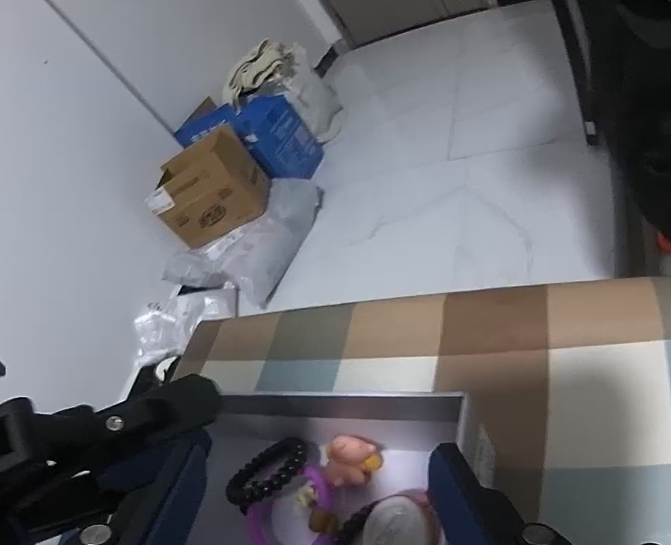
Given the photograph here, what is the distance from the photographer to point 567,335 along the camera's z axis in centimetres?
19.3

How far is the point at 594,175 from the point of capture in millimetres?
793

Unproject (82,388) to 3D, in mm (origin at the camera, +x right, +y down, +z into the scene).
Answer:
(-627, 268, 889)

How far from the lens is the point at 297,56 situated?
134.8 centimetres

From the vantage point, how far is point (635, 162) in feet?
1.036

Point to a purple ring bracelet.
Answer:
(283, 539)

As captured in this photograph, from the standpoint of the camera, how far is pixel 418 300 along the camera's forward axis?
0.261 m

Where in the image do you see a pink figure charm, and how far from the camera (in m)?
[349, 457], 0.185 m

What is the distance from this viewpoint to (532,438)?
16.9cm

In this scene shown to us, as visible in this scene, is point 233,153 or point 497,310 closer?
point 497,310

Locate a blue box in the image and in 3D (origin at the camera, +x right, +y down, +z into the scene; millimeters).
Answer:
(283, 131), at (-153, -437, 1251)

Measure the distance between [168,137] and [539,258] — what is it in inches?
42.86

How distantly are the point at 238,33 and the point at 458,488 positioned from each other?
187.2cm

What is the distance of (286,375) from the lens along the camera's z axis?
0.897 feet

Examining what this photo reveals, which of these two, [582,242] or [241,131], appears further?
[241,131]

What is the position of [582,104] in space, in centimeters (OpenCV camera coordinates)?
(53.4, -38.8, 76.8)

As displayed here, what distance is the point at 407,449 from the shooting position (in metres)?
0.191

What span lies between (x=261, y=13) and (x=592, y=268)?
178.4 centimetres

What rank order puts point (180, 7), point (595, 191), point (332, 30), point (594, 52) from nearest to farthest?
point (594, 52) → point (595, 191) → point (180, 7) → point (332, 30)

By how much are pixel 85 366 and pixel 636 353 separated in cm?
108.4

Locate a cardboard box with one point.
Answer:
[214, 189]
